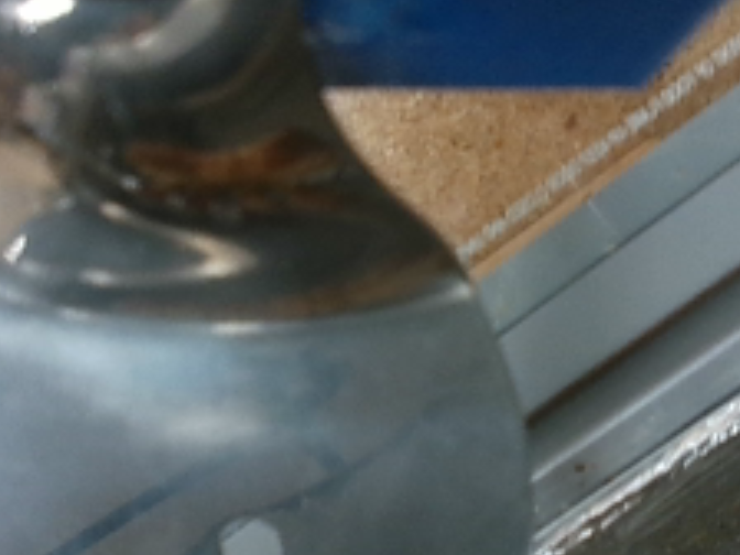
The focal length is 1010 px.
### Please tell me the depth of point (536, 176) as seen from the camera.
22.5cm

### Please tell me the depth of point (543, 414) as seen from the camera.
16.3cm

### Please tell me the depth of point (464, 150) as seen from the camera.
22.3cm

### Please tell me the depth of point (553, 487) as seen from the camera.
15.5cm

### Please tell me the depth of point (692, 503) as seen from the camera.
16.7cm

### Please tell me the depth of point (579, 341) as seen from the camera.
16.2cm

